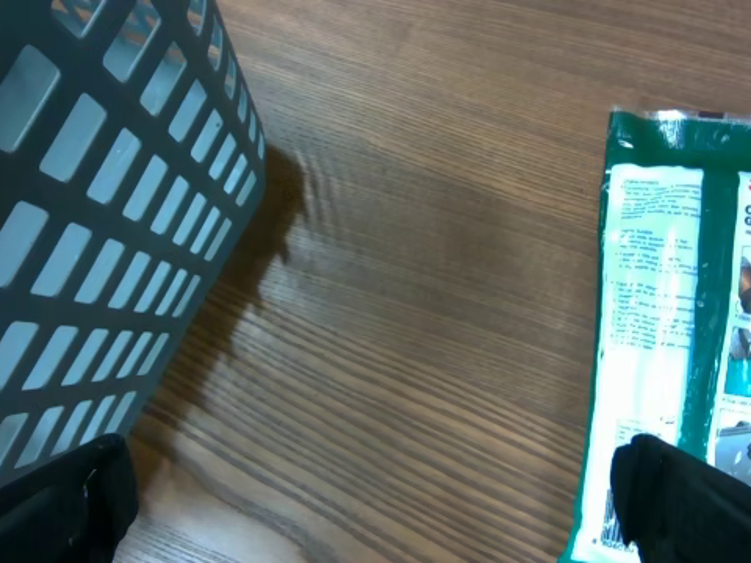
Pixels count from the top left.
the package seen at (726, 196) lateral side: right
axial distance tip to the package seen at (726, 196) (m): 0.222
